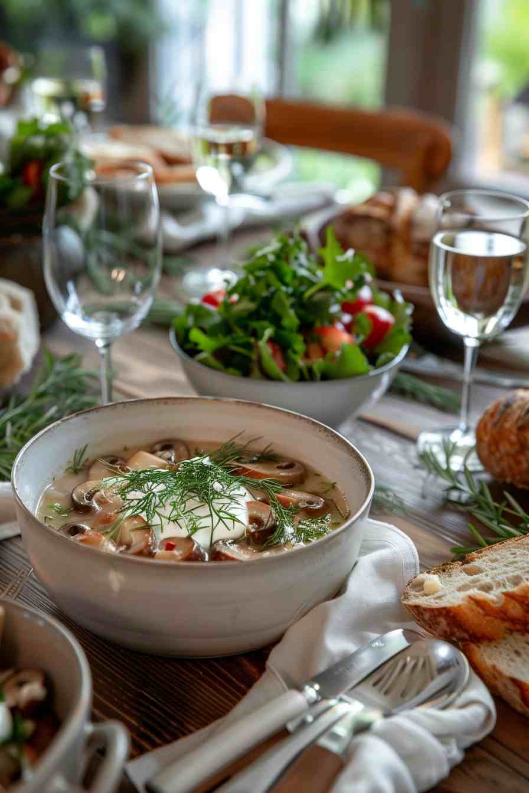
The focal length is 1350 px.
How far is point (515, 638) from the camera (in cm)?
66.0
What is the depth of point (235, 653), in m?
0.653
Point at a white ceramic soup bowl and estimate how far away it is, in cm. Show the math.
Location: (189, 587)
Edges: (20, 527), (360, 536)
Apparent size = sqrt((360 - 20)^2 + (536 - 527)^2) = 340 px
True size ≈ 16.1 cm
Distance = focal length * true size / apparent size = 1350 * 16.1 / 340 = 63.9 cm
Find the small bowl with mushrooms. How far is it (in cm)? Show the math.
Location: (189, 520)
Edges: (18, 520), (361, 520)
Apparent size = 361 - 18 = 343 px
True size ≈ 17.3 cm
Distance = focal length * true size / apparent size = 1350 * 17.3 / 343 = 68.1 cm
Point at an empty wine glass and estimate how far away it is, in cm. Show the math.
Location: (102, 251)
Edges: (104, 403), (107, 165)
Apparent size = sqrt((107 - 104)^2 + (403 - 165)^2) = 238 px
True size ≈ 14.7 cm
Distance = focal length * true size / apparent size = 1350 * 14.7 / 238 = 83.4 cm
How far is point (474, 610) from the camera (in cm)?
65.8
